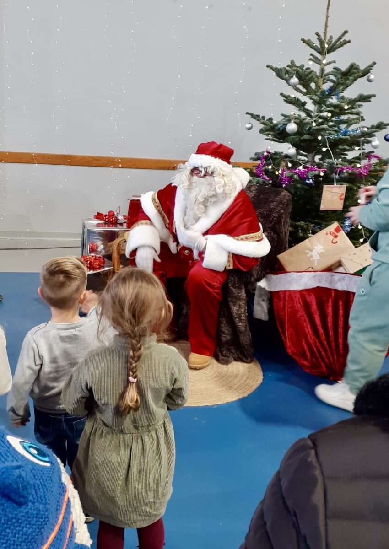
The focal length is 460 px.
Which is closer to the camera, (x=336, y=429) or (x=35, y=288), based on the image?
(x=336, y=429)

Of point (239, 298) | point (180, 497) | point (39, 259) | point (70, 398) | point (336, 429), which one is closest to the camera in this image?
point (336, 429)

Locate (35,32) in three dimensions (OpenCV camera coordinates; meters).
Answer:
(-1.75, -2.66, 5.06)

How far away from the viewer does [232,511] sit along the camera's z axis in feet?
6.05

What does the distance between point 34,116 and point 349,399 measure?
4.65 m

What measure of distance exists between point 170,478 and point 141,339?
455 millimetres

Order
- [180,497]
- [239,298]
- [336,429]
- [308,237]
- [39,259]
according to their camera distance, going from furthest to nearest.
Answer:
[39,259] → [308,237] → [239,298] → [180,497] → [336,429]

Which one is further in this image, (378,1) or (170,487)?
(378,1)

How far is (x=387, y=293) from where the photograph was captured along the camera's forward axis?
7.23ft

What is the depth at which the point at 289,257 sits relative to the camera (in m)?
3.08

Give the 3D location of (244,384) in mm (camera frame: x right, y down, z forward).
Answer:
(298, 658, 2746)

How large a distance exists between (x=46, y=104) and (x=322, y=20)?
3353 millimetres

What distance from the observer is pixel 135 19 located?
5.16 metres

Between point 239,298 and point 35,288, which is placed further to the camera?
point 35,288

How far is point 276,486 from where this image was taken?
0.61m

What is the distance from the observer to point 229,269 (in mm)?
2902

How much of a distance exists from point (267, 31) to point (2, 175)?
353 centimetres

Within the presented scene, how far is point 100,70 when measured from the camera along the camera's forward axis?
5266 millimetres

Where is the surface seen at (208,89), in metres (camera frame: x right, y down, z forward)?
(0.17, -2.20, 5.49)

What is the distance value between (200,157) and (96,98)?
2955 millimetres

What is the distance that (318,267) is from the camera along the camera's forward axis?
294cm

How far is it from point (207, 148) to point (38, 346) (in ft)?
6.42

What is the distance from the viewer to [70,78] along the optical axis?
17.3 feet
